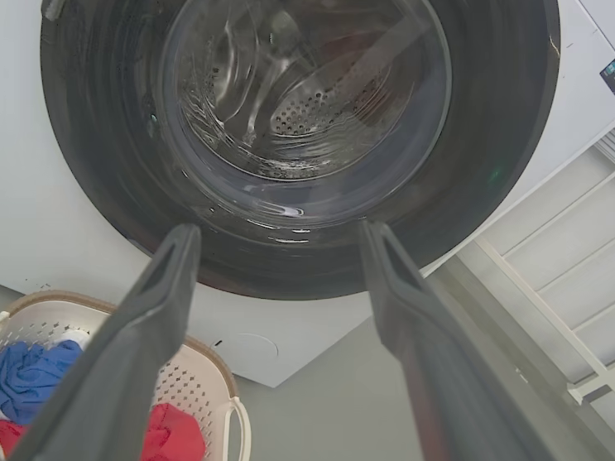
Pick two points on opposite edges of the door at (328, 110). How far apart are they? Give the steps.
Actual size ≈ 49.1 cm
Opposite edges: (47, 110), (548, 110)
Size in the image = 548 − 47 = 501 px
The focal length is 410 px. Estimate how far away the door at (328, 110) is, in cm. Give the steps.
Depth = focal length × actual size ÷ size in the image = 410 × 49.1 ÷ 501 = 40.2 cm
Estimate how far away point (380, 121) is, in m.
0.488
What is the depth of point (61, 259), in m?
0.528
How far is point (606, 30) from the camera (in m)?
0.412
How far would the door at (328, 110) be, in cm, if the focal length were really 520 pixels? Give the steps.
Depth = focal length × actual size ÷ size in the image = 520 × 49.1 ÷ 501 = 51.0 cm
